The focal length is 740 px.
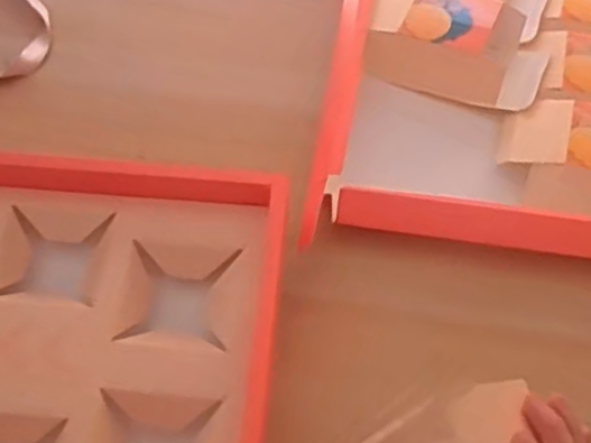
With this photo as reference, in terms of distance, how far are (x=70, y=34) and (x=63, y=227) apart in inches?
10.98

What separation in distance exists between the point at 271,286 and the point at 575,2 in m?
0.495

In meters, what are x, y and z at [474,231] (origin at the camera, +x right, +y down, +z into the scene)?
(0.155, 0.009, 0.641)

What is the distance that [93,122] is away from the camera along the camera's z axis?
755 millimetres

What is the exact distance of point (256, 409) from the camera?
0.502 meters

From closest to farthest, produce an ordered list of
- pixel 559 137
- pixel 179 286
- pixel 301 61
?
pixel 179 286, pixel 559 137, pixel 301 61

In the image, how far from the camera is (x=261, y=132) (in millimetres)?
740

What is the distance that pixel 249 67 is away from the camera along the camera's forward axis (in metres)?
0.780

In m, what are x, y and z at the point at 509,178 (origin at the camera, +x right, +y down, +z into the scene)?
(0.198, -0.039, 0.691)

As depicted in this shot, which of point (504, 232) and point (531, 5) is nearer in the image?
point (504, 232)

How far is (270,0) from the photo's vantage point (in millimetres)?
826

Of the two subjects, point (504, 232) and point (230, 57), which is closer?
point (504, 232)

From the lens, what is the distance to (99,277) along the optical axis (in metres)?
0.575

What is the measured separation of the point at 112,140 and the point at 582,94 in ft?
1.520

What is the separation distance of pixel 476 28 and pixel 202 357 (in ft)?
1.460

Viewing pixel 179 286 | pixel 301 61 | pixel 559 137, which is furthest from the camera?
pixel 301 61

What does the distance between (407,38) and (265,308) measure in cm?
35.2

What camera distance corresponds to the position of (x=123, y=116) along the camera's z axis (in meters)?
0.758

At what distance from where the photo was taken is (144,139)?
74.6 centimetres

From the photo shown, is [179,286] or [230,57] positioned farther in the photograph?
[230,57]

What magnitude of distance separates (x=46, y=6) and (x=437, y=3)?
42.1 cm

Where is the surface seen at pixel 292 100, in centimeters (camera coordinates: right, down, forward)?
(-0.4, -12.2, 75.6)

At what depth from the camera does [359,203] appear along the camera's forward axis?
25.32 inches
